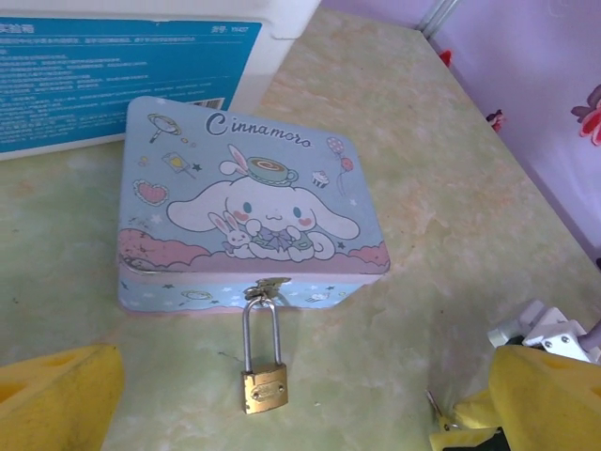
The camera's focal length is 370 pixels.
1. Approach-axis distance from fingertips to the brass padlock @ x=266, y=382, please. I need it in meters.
Measured along the approach axis, the fingertips are short of the brass padlock @ x=266, y=382 by 0.088 m.
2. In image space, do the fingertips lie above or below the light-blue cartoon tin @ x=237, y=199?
The fingertips appear below the light-blue cartoon tin @ x=237, y=199 in the shot.
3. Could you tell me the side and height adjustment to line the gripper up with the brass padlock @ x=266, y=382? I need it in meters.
Lining up the fingers on the brass padlock @ x=266, y=382 means moving them 0.025 m to the left and 0.131 m down.
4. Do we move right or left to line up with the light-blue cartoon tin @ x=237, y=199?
The side of the gripper that the light-blue cartoon tin @ x=237, y=199 is on is the left.
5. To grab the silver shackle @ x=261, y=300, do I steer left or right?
To grasp the silver shackle @ x=261, y=300, the jaws have to slide left.
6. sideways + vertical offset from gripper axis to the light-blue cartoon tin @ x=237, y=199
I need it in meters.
Aligning the claw with the light-blue cartoon tin @ x=237, y=199 in the gripper's own frame takes 0.044 m to the left and 0.027 m down.
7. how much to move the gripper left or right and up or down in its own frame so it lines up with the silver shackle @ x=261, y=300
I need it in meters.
Aligning the claw with the silver shackle @ x=261, y=300 in the gripper frame takes 0.029 m to the left and 0.090 m down.
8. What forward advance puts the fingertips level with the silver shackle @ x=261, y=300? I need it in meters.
Moving straight along its axis, the tool tip reaches the level of the silver shackle @ x=261, y=300 after 0.120 m.
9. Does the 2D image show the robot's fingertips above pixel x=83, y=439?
Yes.
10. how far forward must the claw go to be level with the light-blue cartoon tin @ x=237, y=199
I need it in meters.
The forward distance from the fingertips along the tool axis to the light-blue cartoon tin @ x=237, y=199 is 0.141 m.
